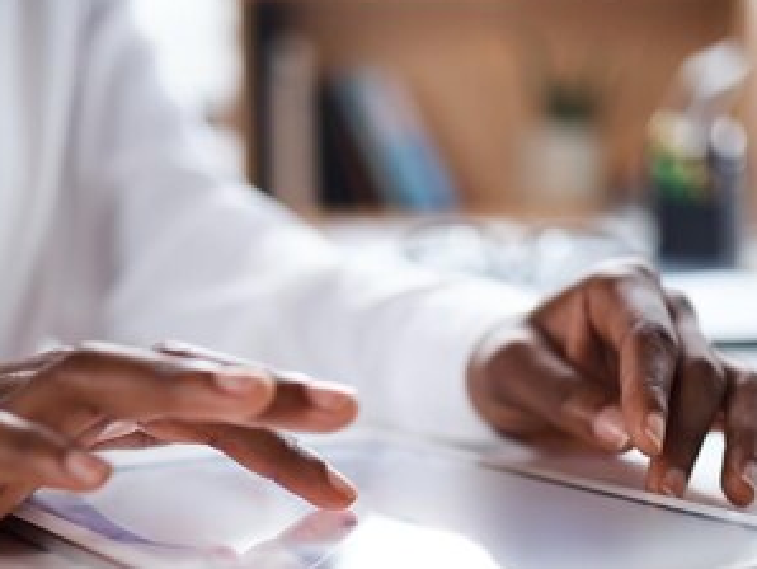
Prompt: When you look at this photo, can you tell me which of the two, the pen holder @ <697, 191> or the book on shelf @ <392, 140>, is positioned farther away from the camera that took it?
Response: The book on shelf

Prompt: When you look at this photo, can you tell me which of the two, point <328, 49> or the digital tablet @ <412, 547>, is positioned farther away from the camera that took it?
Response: Point <328, 49>

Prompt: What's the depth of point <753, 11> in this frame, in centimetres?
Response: 233.7 centimetres

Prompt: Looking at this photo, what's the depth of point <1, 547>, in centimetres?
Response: 71.2 centimetres

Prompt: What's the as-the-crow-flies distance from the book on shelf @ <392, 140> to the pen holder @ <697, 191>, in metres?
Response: 0.693 metres

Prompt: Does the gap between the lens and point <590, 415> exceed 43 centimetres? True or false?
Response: True

